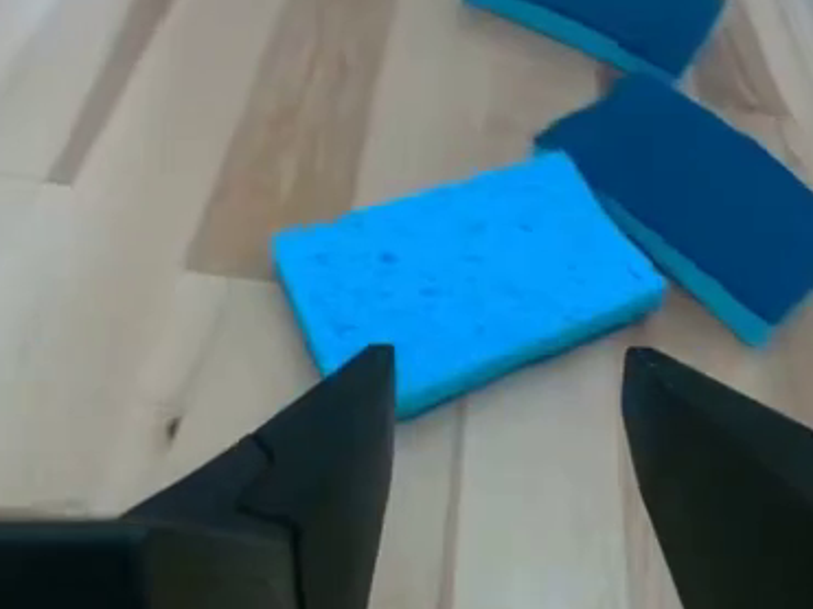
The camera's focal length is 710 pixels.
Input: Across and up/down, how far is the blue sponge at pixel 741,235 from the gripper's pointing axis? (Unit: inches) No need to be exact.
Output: right by 4 in, down by 1 in
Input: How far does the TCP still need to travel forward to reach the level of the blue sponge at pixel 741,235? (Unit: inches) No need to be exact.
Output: 5 in
